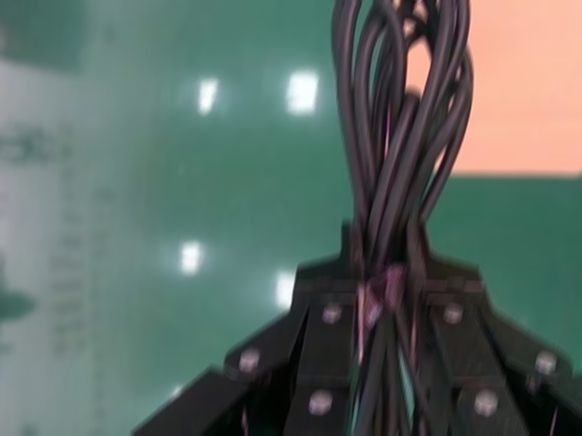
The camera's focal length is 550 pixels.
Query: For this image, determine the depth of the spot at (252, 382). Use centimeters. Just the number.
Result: 10.0
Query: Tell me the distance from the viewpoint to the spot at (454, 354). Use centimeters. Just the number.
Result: 10.2
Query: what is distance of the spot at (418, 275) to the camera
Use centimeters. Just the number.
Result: 13.1
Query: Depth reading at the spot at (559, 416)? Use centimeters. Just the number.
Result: 9.3
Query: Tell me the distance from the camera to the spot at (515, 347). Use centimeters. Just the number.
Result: 10.7
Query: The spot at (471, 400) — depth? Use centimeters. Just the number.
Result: 9.0
